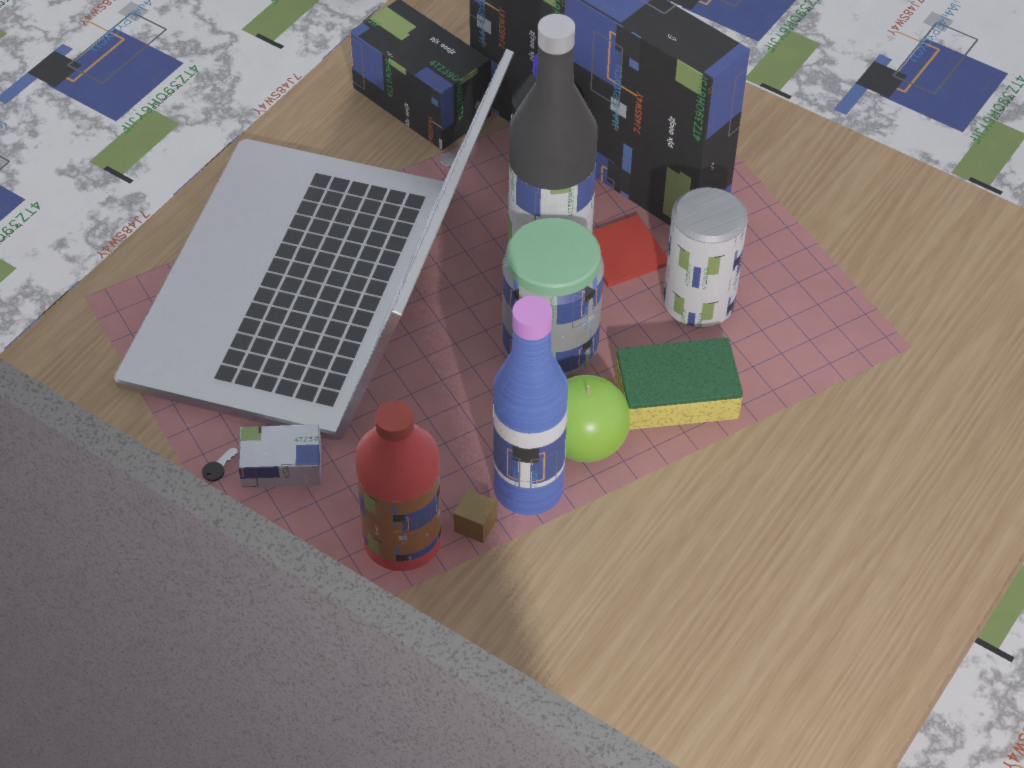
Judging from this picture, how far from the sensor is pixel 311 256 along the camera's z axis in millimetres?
1812

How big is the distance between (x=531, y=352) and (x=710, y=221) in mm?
274

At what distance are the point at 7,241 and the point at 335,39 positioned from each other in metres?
0.633

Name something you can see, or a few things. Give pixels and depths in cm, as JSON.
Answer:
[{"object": "laptop", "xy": [292, 284], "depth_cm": 179.0}, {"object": "can", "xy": [704, 256], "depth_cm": 169.8}]

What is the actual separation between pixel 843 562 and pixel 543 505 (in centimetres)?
25.4

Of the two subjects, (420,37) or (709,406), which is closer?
(709,406)

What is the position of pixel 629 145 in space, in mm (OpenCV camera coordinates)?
(110, -223, 1823)

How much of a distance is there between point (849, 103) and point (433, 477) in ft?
5.563

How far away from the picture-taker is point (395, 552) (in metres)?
1.592

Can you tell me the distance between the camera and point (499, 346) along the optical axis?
176.3cm

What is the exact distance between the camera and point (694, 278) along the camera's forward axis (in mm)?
1723

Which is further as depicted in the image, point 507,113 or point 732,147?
point 507,113

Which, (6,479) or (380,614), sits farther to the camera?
(6,479)

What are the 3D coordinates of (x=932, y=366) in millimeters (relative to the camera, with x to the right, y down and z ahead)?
(377, -16, 1752)

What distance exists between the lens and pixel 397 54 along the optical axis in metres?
1.890

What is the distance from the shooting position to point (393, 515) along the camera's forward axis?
1550 mm

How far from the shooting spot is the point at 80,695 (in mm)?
1377

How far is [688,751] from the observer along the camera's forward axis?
1513 mm
